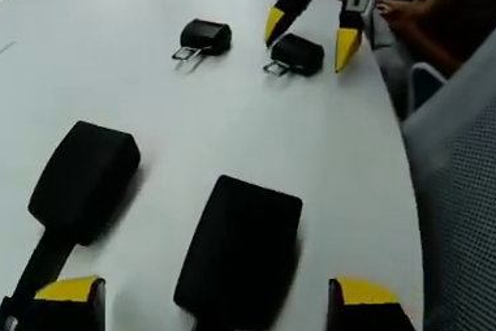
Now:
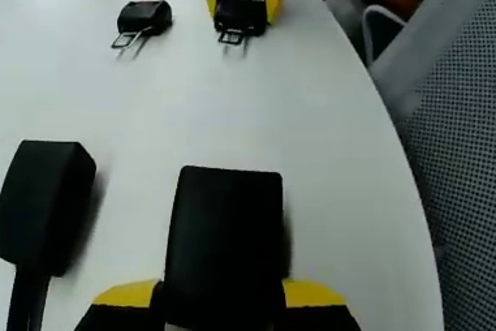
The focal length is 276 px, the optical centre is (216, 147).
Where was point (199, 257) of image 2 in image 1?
[218, 252]
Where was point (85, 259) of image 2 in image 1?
[113, 236]
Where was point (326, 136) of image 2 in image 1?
[349, 176]
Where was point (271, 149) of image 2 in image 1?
[298, 178]
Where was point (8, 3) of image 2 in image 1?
out of view
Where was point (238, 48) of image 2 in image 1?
[281, 80]
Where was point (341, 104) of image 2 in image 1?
[369, 151]
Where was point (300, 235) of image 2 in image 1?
[307, 257]
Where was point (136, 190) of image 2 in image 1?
[172, 188]
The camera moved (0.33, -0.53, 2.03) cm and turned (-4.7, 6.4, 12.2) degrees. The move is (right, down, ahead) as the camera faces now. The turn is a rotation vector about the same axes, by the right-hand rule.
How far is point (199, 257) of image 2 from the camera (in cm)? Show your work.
In image 1: (218, 252)
Lens distortion: too large to triangulate
Depth ≈ 10.5 cm
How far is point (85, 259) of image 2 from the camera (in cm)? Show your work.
In image 1: (113, 236)
Lens distortion: too large to triangulate
Depth ≈ 12.9 cm
